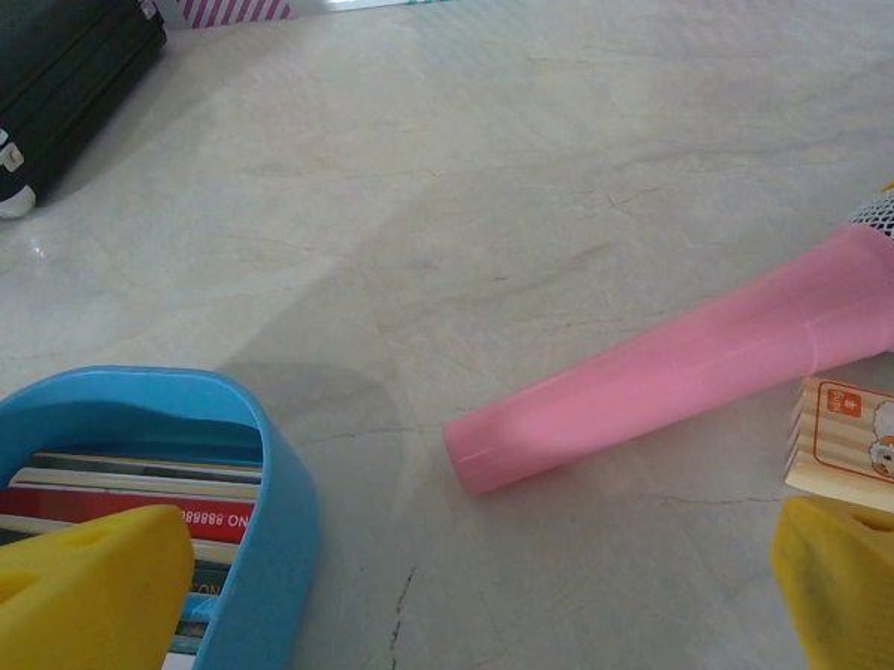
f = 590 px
[INFO] left/right shift for the blue tray near (144,412): left: 101mm
[INFO] the blue tray near (144,412) depth along approach from the fingertips: 77mm
